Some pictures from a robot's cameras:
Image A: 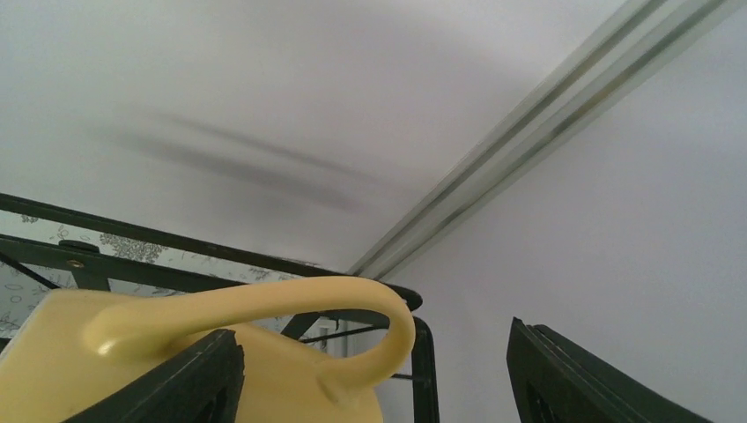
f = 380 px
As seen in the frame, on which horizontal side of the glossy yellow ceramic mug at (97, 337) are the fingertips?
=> Right
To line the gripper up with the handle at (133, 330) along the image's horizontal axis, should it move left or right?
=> Left
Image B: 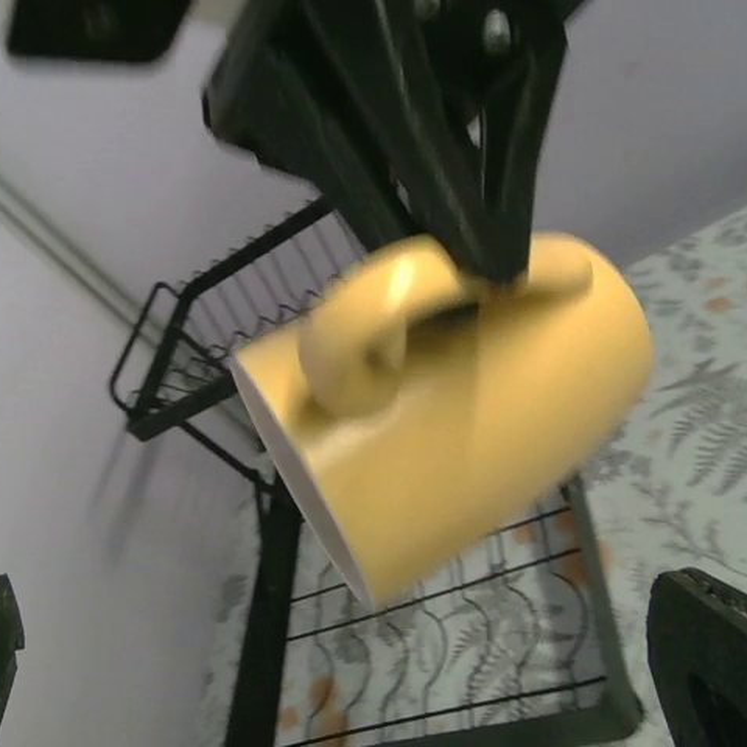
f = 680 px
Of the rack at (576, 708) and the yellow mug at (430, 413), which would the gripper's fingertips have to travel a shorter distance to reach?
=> The yellow mug
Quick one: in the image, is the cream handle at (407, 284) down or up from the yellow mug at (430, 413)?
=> Up
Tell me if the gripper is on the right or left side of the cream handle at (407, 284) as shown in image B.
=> Left
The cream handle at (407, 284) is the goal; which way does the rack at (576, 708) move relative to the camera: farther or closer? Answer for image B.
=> Closer
